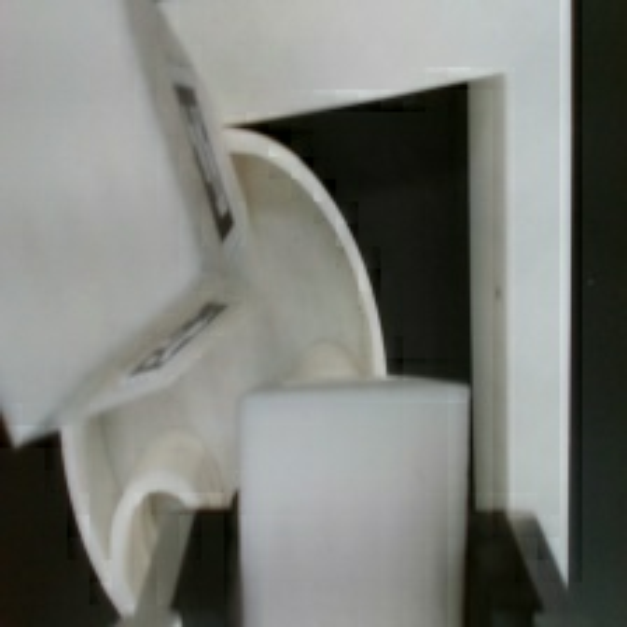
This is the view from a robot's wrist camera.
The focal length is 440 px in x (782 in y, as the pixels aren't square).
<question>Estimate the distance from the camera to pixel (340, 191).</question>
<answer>15.9 cm</answer>
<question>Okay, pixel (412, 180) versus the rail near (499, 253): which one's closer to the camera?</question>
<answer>the rail near (499, 253)</answer>
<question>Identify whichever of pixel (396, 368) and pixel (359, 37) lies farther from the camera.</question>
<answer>pixel (396, 368)</answer>
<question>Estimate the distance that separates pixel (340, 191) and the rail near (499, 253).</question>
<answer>5.5 cm</answer>
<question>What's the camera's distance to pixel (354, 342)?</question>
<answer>15.4 cm</answer>
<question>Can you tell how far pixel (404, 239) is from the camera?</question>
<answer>16.3 cm</answer>
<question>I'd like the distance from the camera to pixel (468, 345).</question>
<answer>16.9 cm</answer>
